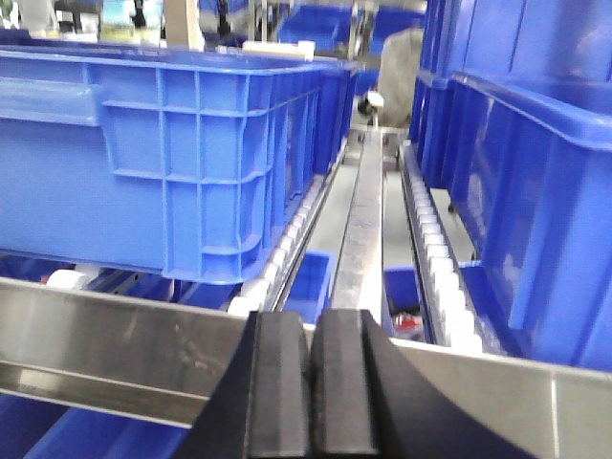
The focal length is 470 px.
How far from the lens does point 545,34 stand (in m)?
0.673

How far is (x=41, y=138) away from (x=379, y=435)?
350 mm

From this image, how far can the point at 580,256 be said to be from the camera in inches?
11.22

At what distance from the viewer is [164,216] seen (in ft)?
1.148

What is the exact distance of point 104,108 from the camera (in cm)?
32.9

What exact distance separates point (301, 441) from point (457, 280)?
40.0 cm

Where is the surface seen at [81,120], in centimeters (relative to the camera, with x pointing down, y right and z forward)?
(-6.3, -15.3, 32.3)

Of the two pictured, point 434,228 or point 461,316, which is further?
point 434,228

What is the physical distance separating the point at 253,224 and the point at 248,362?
0.303 metres

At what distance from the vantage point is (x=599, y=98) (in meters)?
0.638

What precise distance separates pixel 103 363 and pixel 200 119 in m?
0.184

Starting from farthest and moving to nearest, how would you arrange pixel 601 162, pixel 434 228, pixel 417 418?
pixel 434 228 → pixel 601 162 → pixel 417 418

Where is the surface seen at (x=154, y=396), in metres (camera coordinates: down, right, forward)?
(0.130, -0.107, 0.334)

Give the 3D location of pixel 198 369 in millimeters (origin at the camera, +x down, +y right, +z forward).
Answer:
(107, -73, 320)

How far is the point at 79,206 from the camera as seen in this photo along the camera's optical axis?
1.196 ft

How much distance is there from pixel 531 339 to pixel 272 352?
283 millimetres

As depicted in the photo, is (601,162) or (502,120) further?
(502,120)

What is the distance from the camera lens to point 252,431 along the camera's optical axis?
0.073 metres

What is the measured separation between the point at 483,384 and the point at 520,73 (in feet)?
1.822

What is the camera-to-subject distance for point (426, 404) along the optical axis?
0.246 ft

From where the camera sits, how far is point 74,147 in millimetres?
345

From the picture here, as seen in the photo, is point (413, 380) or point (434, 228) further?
point (434, 228)

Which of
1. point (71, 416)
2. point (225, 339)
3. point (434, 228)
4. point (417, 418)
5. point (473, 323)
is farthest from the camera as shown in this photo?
point (71, 416)
